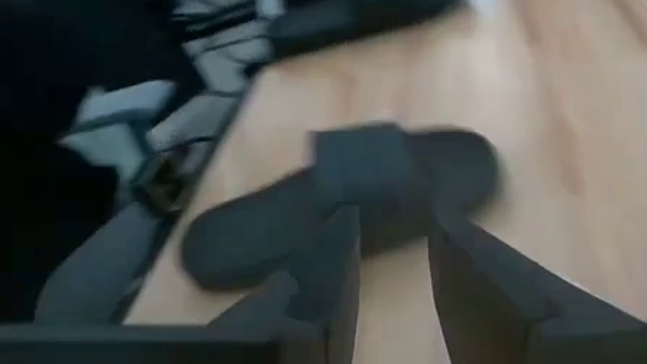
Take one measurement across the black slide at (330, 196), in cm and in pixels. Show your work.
Real span ≈ 23.7 cm
Endpoints: (186, 235), (493, 153)
Span in the image = √((493 − 186)² + (235 − 153)²) = 318 px
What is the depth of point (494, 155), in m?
0.313
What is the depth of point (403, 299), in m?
0.281
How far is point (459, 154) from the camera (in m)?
0.321
